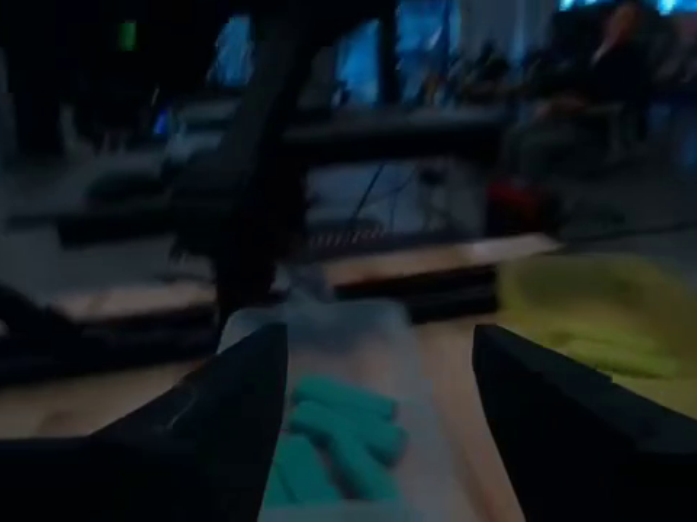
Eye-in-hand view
Q: Q: distance between pixel <202, 379> and pixel <42, 389>?
[1] 679 mm [2] 218 mm [3] 385 mm [4] 124 mm
A: 3
Q: How far is pixel <643, 273> located from pixel <643, 300>?
[1] 11 mm [2] 23 mm
A: 2
Q: How far apart, point to point, are pixel <594, 144> and pixel <612, 154>?
[1] 107 mm [2] 182 mm
A: 2
Q: Could you estimate how far pixel <42, 389> is from the camera?
[1] 191 mm [2] 527 mm [3] 268 mm [4] 376 mm
A: 4
Q: What's the z-distance of pixel <612, 154> from the camera?
[1] 11219 mm [2] 4006 mm [3] 2394 mm [4] 6704 mm
A: 2
Q: When you look at this picture and think about how far things are from the camera, which would you say is nearer, pixel <202, 379> or pixel <643, 273>?
[1] pixel <643, 273> [2] pixel <202, 379>
A: 2
Q: Is pixel <594, 144> further away from the camera than pixel <643, 300>?
[1] No [2] Yes
A: 2
Q: camera to pixel <243, 445> distance pls
[1] 140 mm [2] 39 mm [3] 74 mm
A: 3
